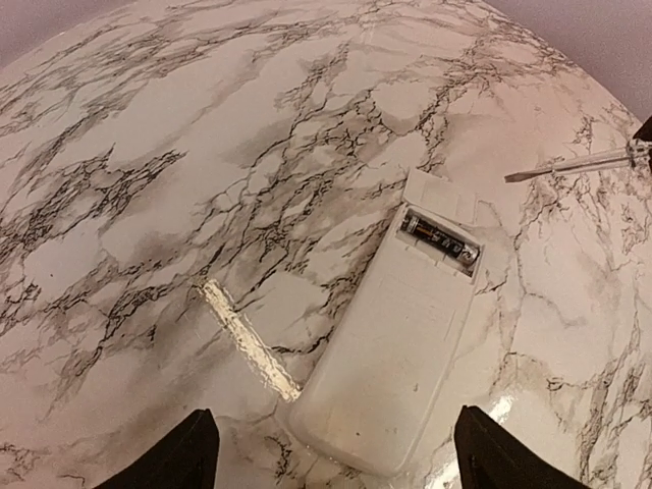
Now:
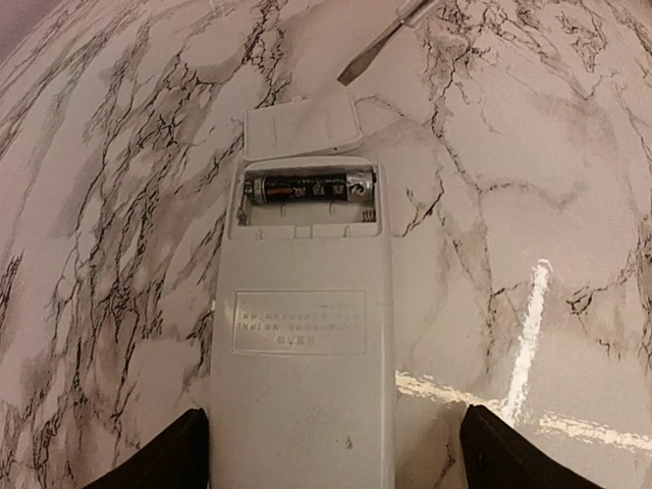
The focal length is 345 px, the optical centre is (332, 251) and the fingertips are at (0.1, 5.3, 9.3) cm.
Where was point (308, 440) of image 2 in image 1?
[393, 375]
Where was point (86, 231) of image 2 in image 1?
[260, 173]
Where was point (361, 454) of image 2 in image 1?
[419, 397]
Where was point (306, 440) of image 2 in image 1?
[393, 375]
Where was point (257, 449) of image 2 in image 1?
[360, 368]
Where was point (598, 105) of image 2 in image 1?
[618, 277]
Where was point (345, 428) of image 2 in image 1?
[417, 378]
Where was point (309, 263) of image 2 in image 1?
[431, 279]
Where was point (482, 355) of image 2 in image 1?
[490, 383]
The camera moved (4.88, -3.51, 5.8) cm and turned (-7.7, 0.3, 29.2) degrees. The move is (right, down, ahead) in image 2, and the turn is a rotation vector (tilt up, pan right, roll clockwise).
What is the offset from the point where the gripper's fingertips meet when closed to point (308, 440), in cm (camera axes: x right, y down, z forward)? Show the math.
Same point in image 1: (393, 375)
Lens distortion: too large to triangulate
Estimated depth ~ 8.0 cm
Right of the camera ~ -0.6 cm
Down from the camera ~ 4.9 cm
From the fingertips = (right, down, depth) - fingertips = (-0.6, 4.9, 8.0) - (0.1, 5.3, 9.3) = (-0.7, -0.4, -1.3) cm
Between the fingers? yes
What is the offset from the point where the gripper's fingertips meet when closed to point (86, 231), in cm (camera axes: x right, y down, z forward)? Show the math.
Same point in image 1: (260, 173)
Lens distortion: too large to triangulate
Estimated depth ~ 13.3 cm
Right of the camera ~ -11.6 cm
Down from the camera ~ -0.9 cm
From the fingertips = (right, down, depth) - fingertips = (-11.6, -0.9, 13.3) - (0.1, 5.3, 9.3) = (-11.7, -6.2, 4.0) cm
Between the fingers? no
